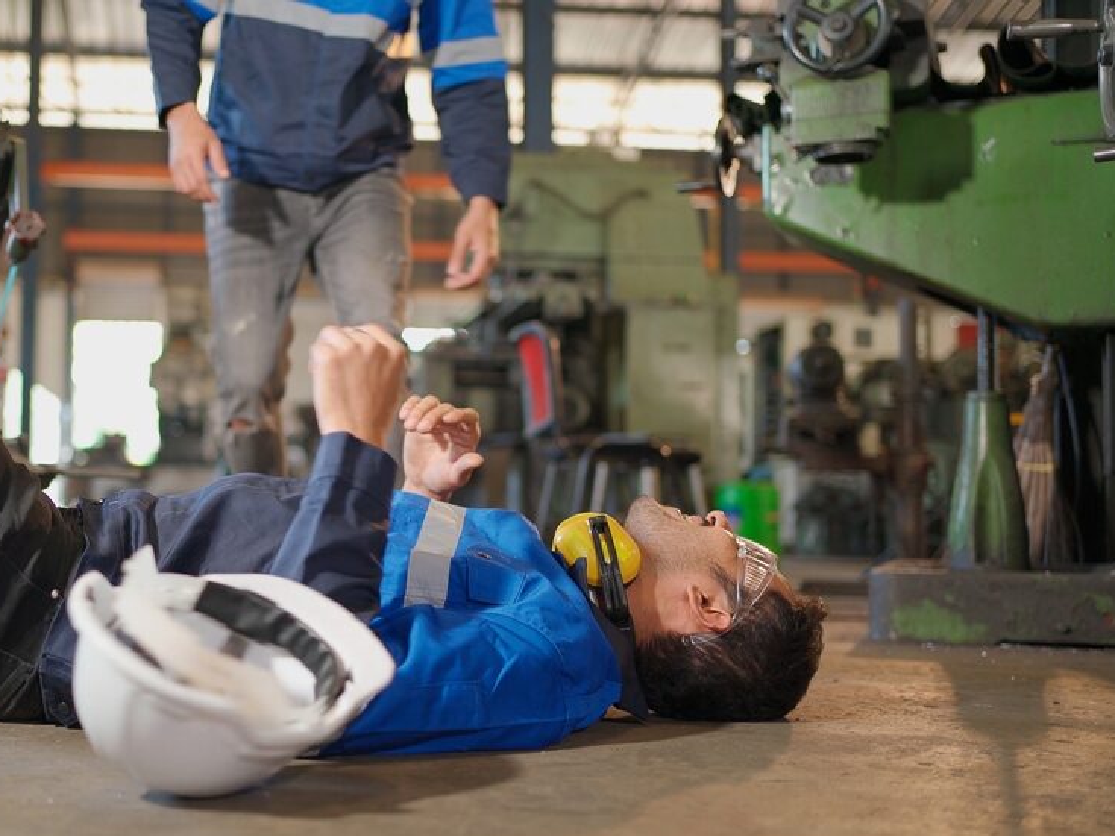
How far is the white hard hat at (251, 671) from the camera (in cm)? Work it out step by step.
Edge pixels: (71, 671), (395, 671)
Real size ≈ 23.9 cm
Apparent size = 395 - 71 = 324 px
Focal length ≈ 1370 px
Distance = focal length · real size / apparent size = 1370 · 23.9 / 324 = 101.1 cm
